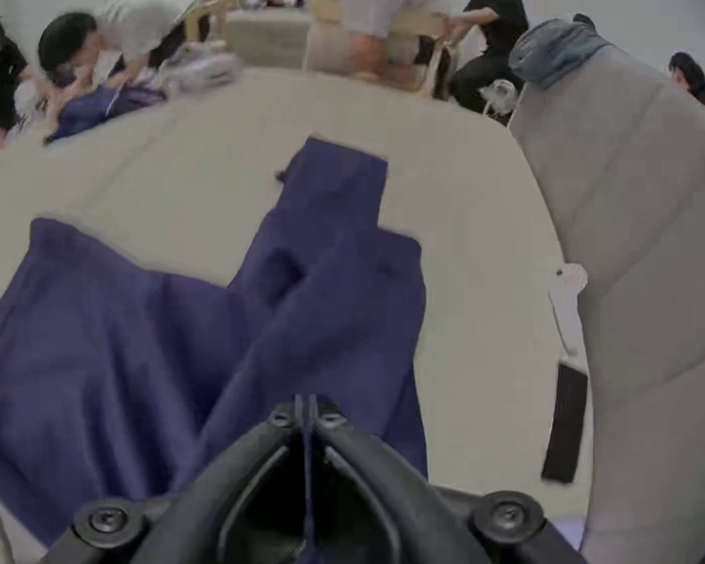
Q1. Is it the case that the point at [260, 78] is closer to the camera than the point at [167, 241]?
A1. No.

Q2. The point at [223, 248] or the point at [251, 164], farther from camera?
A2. The point at [251, 164].

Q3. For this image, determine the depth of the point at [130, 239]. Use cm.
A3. 30.9 cm.

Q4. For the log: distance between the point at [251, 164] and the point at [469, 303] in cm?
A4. 39.2 cm.

